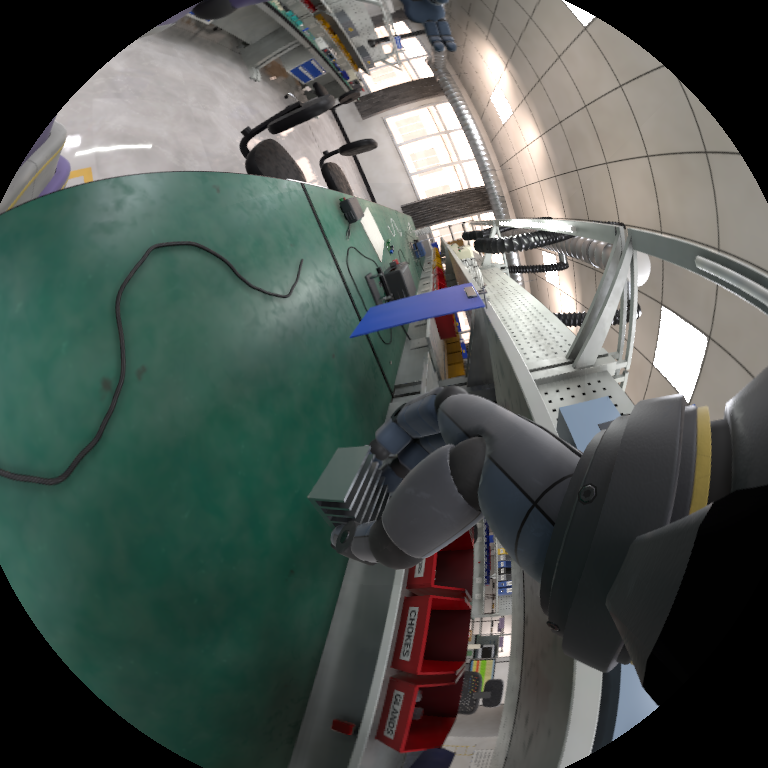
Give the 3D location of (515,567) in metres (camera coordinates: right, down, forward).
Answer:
(0.332, 0.464, 0.469)

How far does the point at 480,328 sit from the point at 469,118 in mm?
5063

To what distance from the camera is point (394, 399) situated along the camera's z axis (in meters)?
0.863

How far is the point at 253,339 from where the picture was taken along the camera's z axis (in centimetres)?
33.5

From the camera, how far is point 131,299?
0.160 meters

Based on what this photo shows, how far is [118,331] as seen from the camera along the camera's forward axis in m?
0.145

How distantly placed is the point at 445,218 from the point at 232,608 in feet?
19.057

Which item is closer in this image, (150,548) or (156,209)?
(150,548)

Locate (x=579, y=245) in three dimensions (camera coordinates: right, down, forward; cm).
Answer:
(171.0, -121.1, 154.1)

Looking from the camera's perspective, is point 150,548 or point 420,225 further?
point 420,225

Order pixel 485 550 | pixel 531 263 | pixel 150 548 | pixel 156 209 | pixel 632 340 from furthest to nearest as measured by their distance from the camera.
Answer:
pixel 531 263
pixel 485 550
pixel 632 340
pixel 156 209
pixel 150 548

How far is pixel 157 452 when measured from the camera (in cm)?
17.5

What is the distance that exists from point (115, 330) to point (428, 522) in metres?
0.296

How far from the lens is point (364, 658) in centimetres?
24.4

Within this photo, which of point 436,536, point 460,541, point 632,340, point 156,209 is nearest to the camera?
point 436,536

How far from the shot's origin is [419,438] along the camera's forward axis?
0.492 feet

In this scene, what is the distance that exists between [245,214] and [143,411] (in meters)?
0.355

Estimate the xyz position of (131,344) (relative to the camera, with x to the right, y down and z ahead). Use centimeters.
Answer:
(-24.8, -3.9, 16.2)

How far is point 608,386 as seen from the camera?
0.552m

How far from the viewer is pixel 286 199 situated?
1.456 ft

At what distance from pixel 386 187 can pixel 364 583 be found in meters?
6.008

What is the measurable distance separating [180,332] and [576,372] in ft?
3.024

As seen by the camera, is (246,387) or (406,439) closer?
(406,439)
